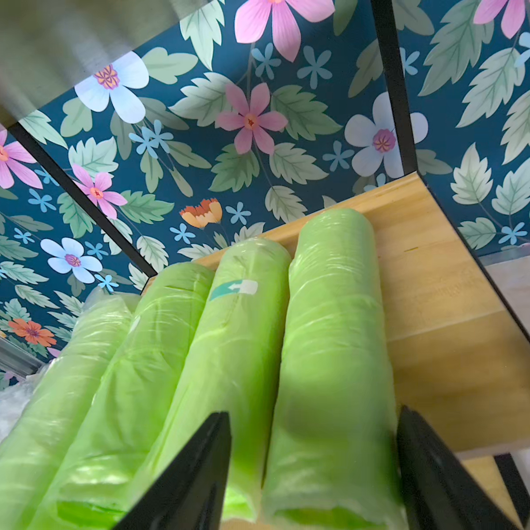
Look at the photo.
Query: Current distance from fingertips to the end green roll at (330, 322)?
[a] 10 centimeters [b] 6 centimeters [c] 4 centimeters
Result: [c]
